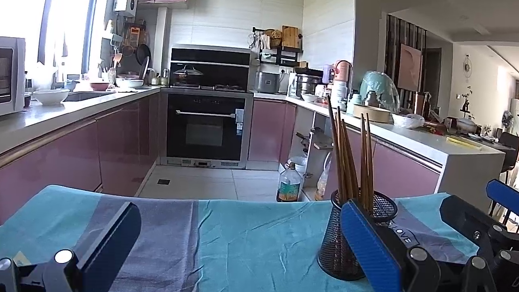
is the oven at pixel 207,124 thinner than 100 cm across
Yes
